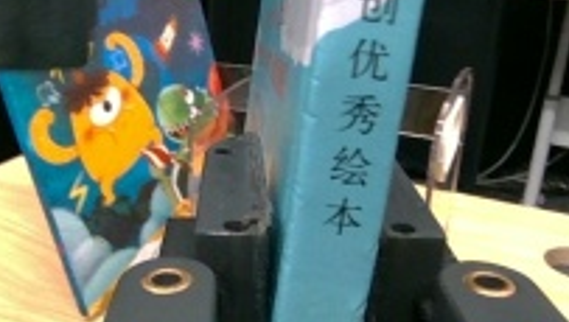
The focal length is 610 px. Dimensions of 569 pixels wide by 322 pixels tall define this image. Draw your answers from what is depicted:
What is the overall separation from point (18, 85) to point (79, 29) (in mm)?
309

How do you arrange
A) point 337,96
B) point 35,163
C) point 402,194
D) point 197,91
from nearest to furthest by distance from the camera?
point 337,96 < point 402,194 < point 35,163 < point 197,91

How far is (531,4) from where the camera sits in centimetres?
182.1

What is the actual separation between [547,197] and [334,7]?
7.068 ft

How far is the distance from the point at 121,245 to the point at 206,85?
0.545 ft

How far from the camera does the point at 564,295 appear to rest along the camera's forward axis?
17.44 inches

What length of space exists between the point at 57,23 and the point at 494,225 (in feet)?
1.687

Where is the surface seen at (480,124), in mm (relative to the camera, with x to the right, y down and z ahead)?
(529, -99, 1694)

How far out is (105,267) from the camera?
403mm

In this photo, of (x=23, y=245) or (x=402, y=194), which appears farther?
(x=23, y=245)

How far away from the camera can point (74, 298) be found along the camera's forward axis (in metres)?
0.387

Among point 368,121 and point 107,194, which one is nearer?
point 368,121

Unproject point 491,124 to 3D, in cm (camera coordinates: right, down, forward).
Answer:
(63.4, -11.2, 192.4)

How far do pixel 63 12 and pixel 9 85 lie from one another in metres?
0.308

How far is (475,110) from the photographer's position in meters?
1.692

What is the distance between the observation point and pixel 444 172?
0.396 meters

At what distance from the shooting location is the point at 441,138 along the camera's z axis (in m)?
0.369

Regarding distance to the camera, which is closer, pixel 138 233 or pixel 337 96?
pixel 337 96

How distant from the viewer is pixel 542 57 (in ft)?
6.182

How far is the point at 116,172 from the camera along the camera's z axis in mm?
418

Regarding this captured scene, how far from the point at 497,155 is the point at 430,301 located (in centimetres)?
201.6

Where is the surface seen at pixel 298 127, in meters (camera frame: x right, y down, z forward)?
(0.001, -0.004, 0.067)

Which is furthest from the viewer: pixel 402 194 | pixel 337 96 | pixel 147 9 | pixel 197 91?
pixel 197 91
